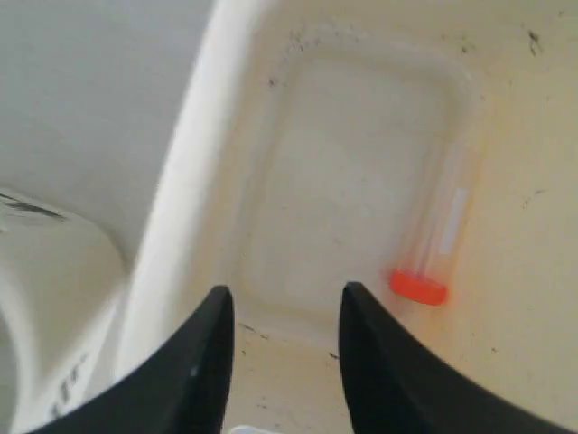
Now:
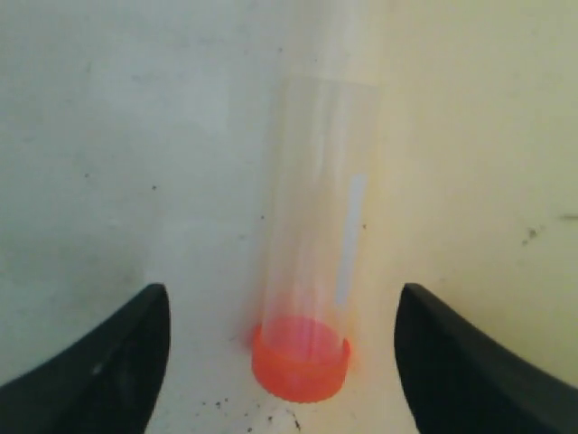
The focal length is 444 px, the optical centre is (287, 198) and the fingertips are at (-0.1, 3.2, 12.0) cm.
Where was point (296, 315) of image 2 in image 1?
[418, 256]
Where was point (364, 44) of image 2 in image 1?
[478, 130]
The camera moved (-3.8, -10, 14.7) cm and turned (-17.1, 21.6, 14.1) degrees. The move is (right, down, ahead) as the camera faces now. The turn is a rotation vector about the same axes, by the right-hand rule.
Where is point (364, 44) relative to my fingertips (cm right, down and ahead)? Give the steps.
Same point in image 1: (478, 130)
Lens distortion: small
Without the rotation = (478, 130) rotated by (17.1, -21.6, -14.1) degrees = (271, -32)
Disparity in x = 271 - 364 = -93 px
Pixels from centre = 271 - 287 = -16 px
Depth = (focal length * move right - pixels from centre * move ahead) / disparity = (444 * (-3.8) - (-16) * 14.7) / (-93) = (-1687.2 - (-235.2)) / (-93) = -1452 / (-93) = 15.6 cm
Right of the camera = (x - centre x) * depth / focal length = (364 - 287) * 15.6 / 444 = 2.7 cm
Down from the camera = (y - centre y) * depth / focal length = (44 - 198) * 15.6 / 444 = -5.4 cm
From the fingertips = (right, down, depth) - fingertips = (2.7, -5.4, 15.6) - (-0.1, 3.2, 12.0) = (2.8, -8.6, 3.6) cm
Between the fingers? no
